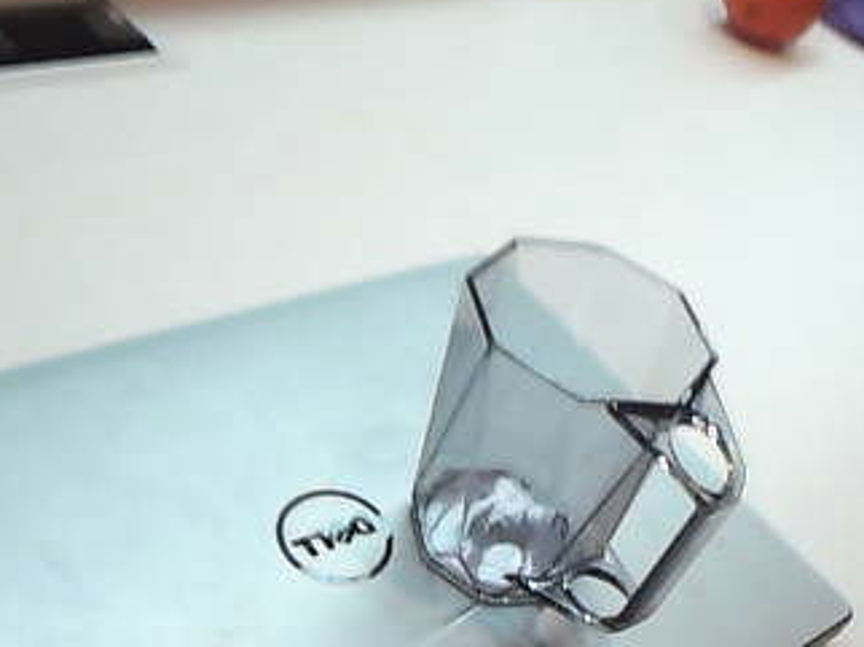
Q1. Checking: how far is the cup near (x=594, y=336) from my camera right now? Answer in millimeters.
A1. The cup near (x=594, y=336) sits about 401 mm away.

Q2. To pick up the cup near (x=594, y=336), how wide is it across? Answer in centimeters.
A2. 9.9 cm wide.

